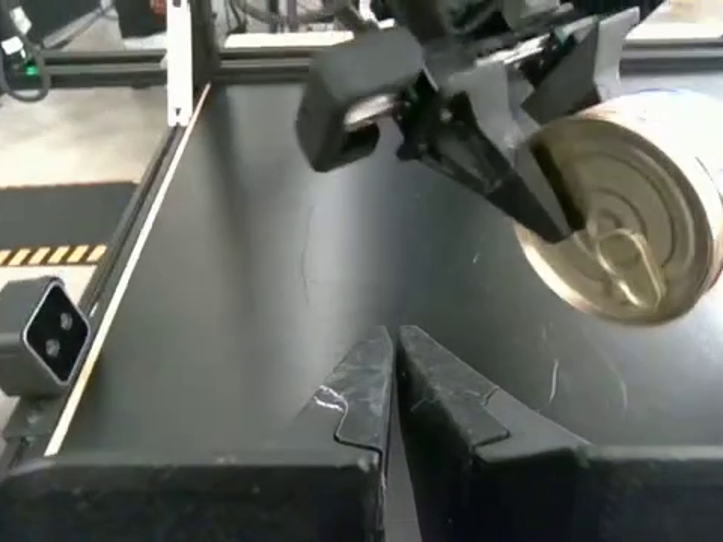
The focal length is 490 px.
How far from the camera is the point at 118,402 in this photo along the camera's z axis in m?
0.262

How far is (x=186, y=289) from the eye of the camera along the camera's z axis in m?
0.326

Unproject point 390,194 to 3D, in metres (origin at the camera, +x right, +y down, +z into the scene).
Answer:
(0.024, -0.063, 0.410)

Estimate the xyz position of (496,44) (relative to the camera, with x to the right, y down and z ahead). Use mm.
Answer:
(53, -89, 191)

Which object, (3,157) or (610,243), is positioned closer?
(610,243)

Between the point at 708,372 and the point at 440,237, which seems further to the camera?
the point at 440,237

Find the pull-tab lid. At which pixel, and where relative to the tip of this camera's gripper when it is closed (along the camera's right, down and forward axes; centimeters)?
(619, 249), offset (8.6, -2.6, 7.2)

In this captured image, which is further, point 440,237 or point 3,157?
point 3,157

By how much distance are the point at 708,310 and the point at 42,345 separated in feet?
1.254

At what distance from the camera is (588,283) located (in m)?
0.197

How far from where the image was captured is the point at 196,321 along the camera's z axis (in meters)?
0.305

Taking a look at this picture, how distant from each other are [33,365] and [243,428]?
0.103 m

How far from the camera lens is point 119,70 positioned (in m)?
0.586

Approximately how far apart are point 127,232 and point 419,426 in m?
0.348

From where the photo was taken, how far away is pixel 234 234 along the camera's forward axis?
37.1 cm

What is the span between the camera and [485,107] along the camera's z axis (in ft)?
0.592

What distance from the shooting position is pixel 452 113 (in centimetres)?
18.6

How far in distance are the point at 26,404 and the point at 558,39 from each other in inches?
12.26
